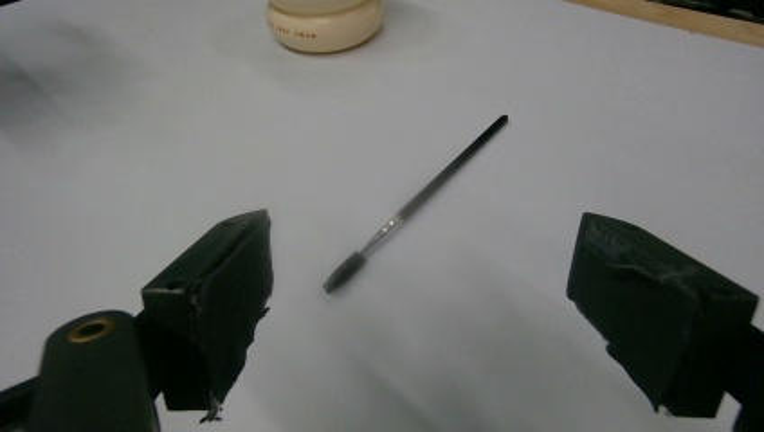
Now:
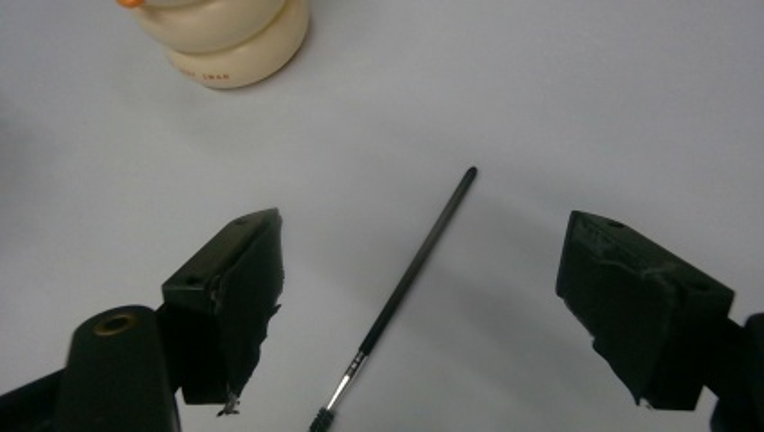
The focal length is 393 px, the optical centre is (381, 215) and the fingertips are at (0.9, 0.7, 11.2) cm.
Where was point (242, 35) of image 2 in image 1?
[332, 5]
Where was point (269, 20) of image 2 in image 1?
[357, 1]
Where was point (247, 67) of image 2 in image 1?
[330, 35]
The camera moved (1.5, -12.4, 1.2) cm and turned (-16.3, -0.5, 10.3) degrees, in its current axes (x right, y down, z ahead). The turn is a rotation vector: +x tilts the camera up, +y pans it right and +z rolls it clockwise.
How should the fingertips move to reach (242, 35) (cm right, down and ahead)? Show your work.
Same point in image 1: (332, 5)
Lens distortion: small
Corrected for the turn = (332, 5) rotated by (16.3, 0.5, -10.3) degrees = (268, -153)
Disparity in y = -153 − 35 = -188 px
Pixels from centre = -153 − 215 = -368 px
Depth = (focal length × move down − pixels from centre × move ahead) / disparity = (393 × (-12.4) − (-368) × 1.2) / (-188) = (-4873.2 − (-441.6)) / (-188) = -4431.6 / (-188) = 23.6 cm
Right of the camera = (x − centre x) × depth / focal length = (242 − 381) × 23.6 / 393 = -8.3 cm
Down from the camera = (y − centre y) × depth / focal length = (35 − 215) × 23.6 / 393 = -10.8 cm
From the fingertips = (right, down, depth) − fingertips = (-8.3, -10.8, 23.6) − (0.9, 0.7, 11.2) = (-9.2, -11.5, 12.4) cm
Is that point where the fingertips would close? no
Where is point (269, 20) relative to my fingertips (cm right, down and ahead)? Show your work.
Same point in image 1: (357, 1)
Lens distortion: small
Corrected for the turn = (357, 1) rotated by (16.3, 0.5, -10.3) degrees = (297, -165)
Disparity in y = -165 − 20 = -185 px
Pixels from centre = -165 − 215 = -380 px
Depth = (focal length × move down − pixels from centre × move ahead) / disparity = (393 × (-12.4) − (-380) × 1.2) / (-185) = (-4873.2 − (-456)) / (-185) = -4417.2 / (-185) = 23.9 cm
Right of the camera = (x − centre x) × depth / focal length = (269 − 381) × 23.9 / 393 = -6.8 cm
Down from the camera = (y − centre y) × depth / focal length = (20 − 215) × 23.9 / 393 = -11.9 cm
From the fingertips = (right, down, depth) − fingertips = (-6.8, -11.9, 23.9) − (0.9, 0.7, 11.2) = (-7.7, -12.6, 12.7) cm
Is that point where the fingertips would close? no
